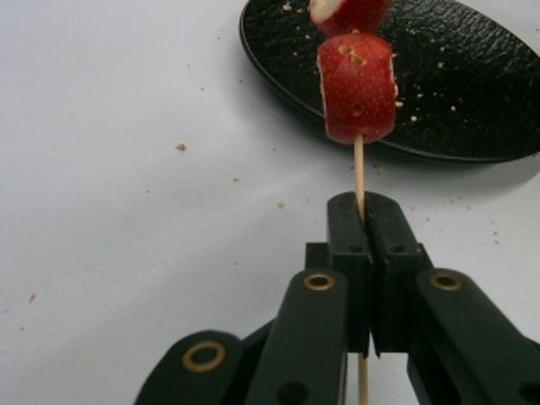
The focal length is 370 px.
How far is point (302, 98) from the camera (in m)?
0.178
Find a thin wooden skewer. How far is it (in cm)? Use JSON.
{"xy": [358, 139], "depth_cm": 10.0}
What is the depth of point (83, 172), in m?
0.154
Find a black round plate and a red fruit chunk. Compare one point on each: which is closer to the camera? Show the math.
Black round plate: at (483, 108), depth ≈ 22.4 cm
Red fruit chunk: at (358, 90), depth ≈ 9.1 cm
Comparison: 9.1 < 22.4
Answer: red fruit chunk
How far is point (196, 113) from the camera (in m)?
0.190
